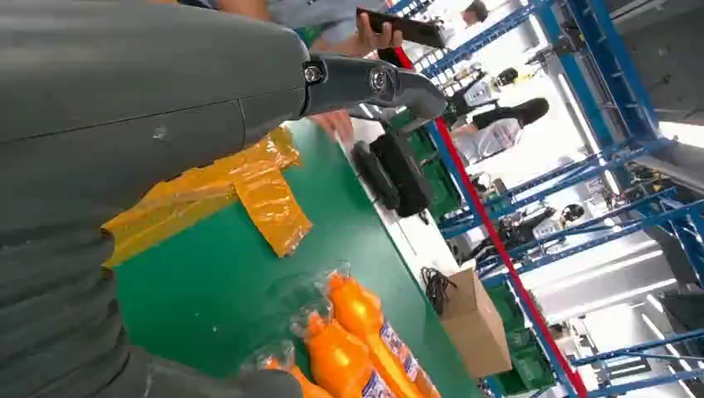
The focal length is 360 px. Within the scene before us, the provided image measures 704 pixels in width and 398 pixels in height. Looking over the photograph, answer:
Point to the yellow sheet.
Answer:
(248,186)

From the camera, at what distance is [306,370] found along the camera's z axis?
434 millimetres
